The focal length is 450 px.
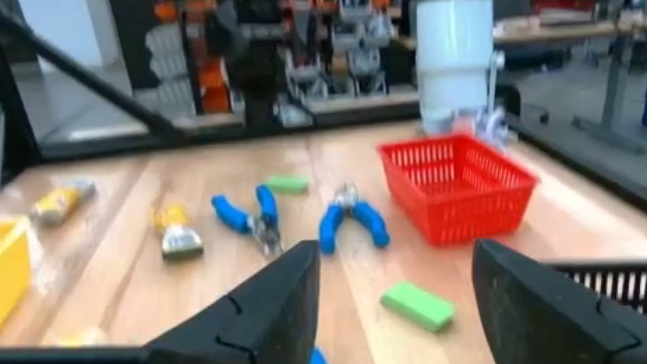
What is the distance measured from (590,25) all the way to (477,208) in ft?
7.877

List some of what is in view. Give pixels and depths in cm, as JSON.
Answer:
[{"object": "green block", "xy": [419, 306], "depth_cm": 33.0}]

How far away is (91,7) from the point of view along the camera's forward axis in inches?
157.30

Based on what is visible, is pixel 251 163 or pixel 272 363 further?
pixel 251 163

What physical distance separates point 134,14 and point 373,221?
355.2 centimetres

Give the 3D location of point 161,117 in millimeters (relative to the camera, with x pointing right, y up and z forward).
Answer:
(-252, 100, 721)

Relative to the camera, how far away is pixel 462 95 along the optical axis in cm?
63.8

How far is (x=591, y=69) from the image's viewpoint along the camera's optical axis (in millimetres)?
4097

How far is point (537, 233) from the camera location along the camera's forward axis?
16.21 inches

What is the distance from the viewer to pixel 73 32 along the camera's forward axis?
4002mm

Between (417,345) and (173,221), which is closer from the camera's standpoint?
(417,345)

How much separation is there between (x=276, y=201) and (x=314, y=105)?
1.163 ft

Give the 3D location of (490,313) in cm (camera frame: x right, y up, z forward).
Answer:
(3.5, -2.8, 9.3)

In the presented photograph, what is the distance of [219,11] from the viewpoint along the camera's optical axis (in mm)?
535

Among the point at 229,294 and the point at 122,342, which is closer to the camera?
the point at 229,294

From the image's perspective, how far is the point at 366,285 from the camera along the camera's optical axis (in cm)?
37.0

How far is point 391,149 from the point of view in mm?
507
